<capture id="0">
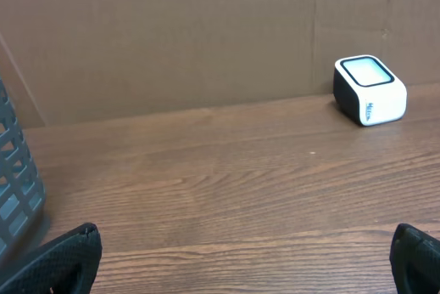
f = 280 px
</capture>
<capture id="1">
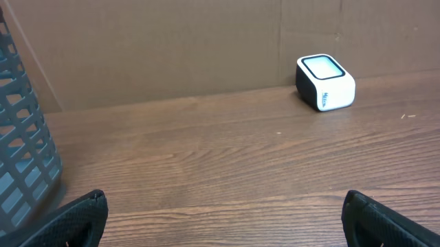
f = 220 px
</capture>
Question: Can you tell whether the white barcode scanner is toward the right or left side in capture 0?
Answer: Right

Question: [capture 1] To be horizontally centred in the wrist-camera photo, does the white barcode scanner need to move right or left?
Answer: Left

